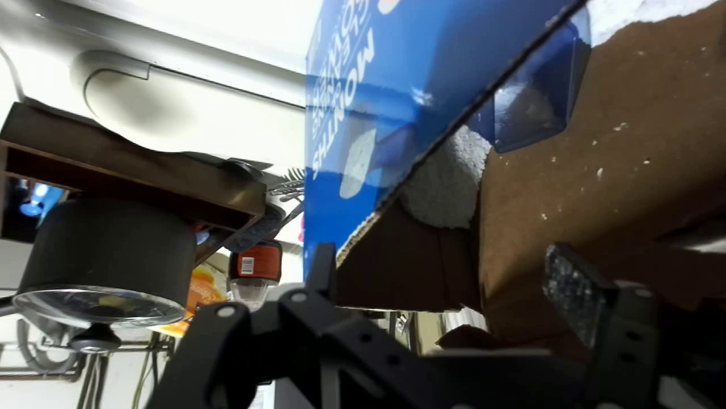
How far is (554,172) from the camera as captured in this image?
28.9cm

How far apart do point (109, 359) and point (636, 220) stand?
2.11 meters

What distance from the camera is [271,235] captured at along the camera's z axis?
0.77 meters

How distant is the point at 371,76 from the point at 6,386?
212.6 cm

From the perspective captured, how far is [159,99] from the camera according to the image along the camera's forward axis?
42.6cm

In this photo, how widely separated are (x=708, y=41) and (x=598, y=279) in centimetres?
18.0

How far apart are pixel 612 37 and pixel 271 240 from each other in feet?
2.11

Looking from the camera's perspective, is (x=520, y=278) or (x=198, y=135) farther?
(x=198, y=135)

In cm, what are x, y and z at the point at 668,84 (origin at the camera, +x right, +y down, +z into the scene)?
(16.8, -6.8, 23.2)

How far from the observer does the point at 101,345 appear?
0.50 meters

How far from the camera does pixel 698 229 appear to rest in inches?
8.06

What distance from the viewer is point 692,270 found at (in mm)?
205

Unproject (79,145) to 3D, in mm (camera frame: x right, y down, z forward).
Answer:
(-313, -68, 454)

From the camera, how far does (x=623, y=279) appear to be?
0.770 feet

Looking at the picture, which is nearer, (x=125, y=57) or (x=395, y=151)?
(x=395, y=151)

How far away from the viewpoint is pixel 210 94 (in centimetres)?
43.2

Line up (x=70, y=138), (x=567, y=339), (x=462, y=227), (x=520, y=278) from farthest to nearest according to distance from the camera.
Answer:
(x=70, y=138) > (x=462, y=227) > (x=520, y=278) > (x=567, y=339)
